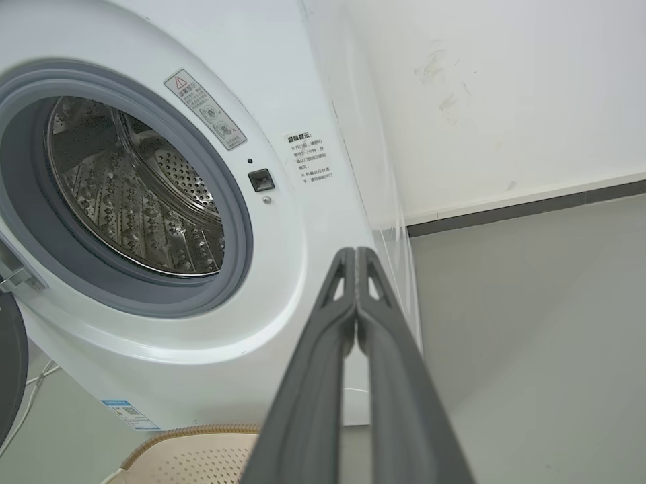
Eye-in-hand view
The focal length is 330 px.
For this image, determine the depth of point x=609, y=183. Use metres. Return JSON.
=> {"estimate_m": 0.80}
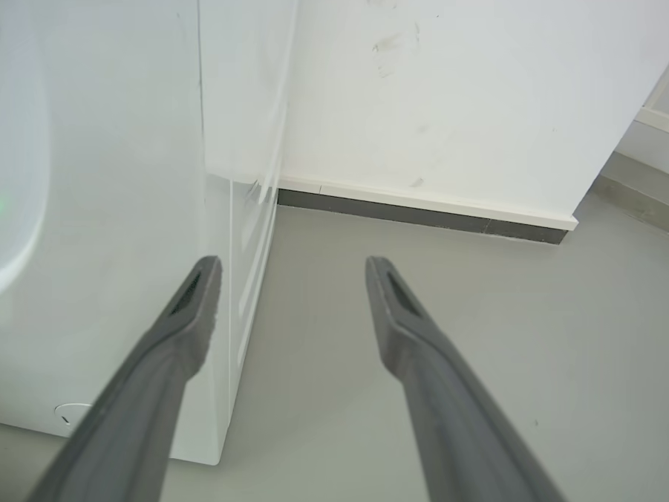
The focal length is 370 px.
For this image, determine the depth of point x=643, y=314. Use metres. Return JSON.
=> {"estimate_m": 0.80}
